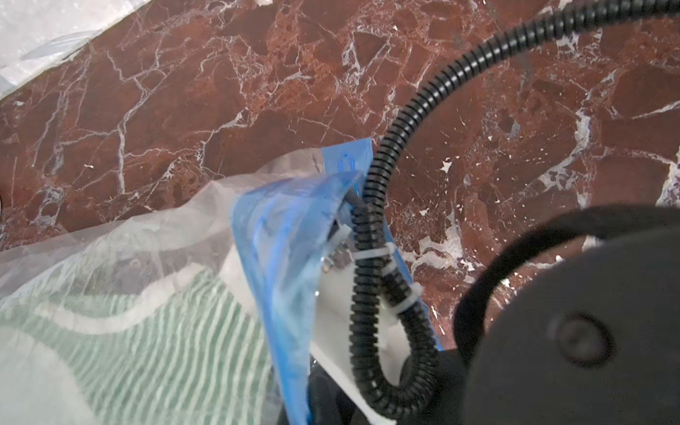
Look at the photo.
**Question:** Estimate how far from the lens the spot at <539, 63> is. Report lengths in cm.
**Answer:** Approximately 36 cm

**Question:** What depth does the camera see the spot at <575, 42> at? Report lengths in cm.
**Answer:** Approximately 37 cm

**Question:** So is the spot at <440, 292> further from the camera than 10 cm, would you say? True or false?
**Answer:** True

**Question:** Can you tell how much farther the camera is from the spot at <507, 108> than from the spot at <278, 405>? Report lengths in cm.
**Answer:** Approximately 11 cm

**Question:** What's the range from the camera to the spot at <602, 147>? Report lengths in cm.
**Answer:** Approximately 34 cm

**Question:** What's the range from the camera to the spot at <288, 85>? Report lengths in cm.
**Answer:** Approximately 36 cm

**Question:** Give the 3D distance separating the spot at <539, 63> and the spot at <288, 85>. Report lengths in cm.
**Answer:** Approximately 26 cm

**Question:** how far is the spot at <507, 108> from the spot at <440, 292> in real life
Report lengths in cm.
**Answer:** Approximately 19 cm

